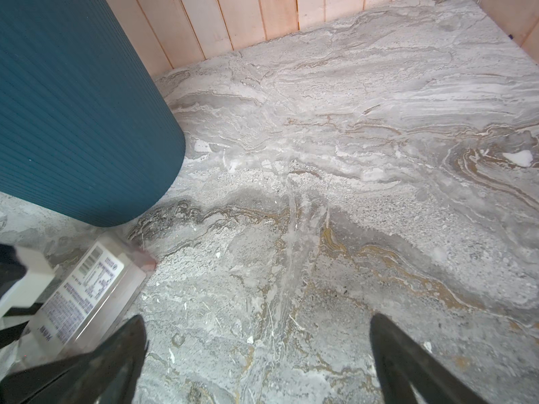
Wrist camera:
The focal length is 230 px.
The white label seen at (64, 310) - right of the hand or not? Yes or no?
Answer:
no
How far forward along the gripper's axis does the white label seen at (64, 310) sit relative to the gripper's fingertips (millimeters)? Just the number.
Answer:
93
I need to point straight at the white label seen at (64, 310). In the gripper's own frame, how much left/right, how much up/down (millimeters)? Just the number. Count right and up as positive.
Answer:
[-187, -107]
